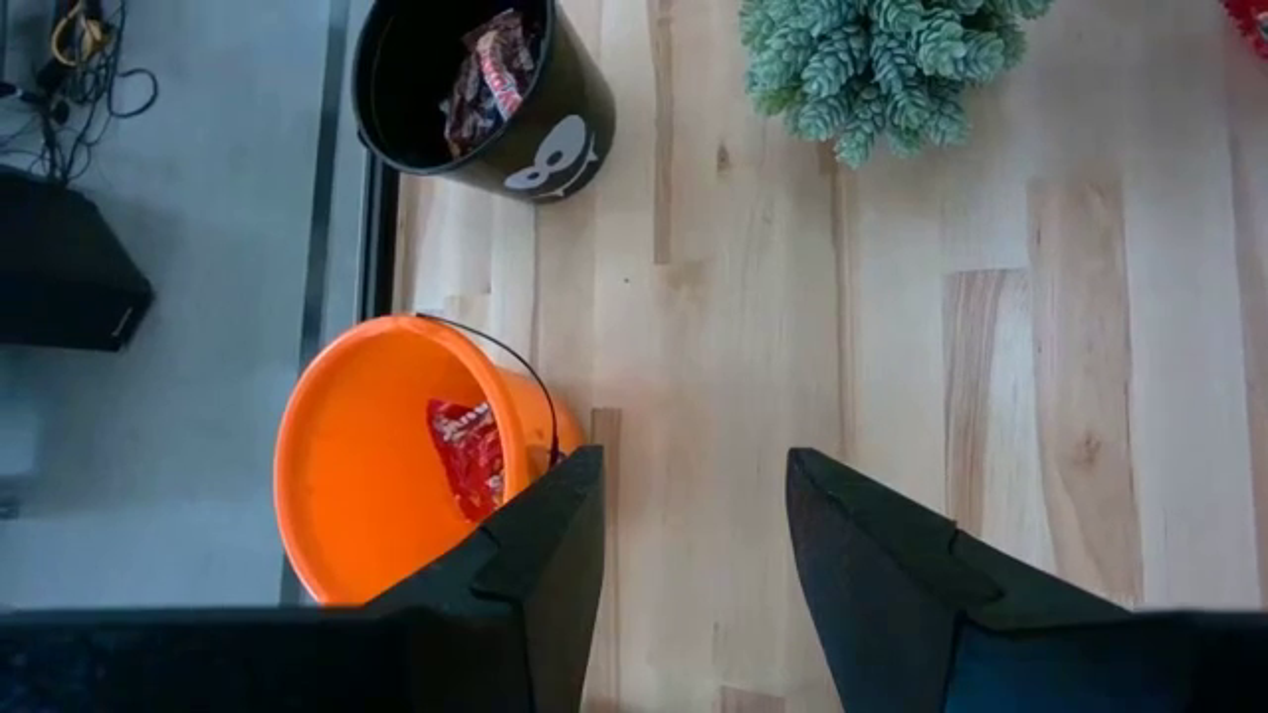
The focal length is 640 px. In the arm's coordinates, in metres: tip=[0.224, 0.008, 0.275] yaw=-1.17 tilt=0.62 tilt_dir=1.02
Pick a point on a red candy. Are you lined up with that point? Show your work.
Red candy: pixel (470, 454)
Where the gripper would land if it went straight down: (850, 463)
Offset right in the image ≈ -0.229 m
Offset up in the image ≈ 0.005 m
Image right, in the arm's axes = (cos(yaw), sin(yaw)) = (cos(-1.17), sin(-1.17)) = (0.390, -0.921)
Image up, in the arm's axes = (-sin(yaw), cos(yaw)) = (0.921, 0.390)
Move = offset right × image right + offset up × image up = -0.229 × (0.390, -0.921) + 0.005 × (0.921, 0.390) = (-0.085, 0.213) m
Target = tip + move = (0.224, 0.008) + (-0.085, 0.213) = (0.139, 0.221) m
Length of the move = √((-0.085)² + 0.213²) = 0.229 m
Lined up (within 0.02 m)? 0.229 ≥ 0.02, so no
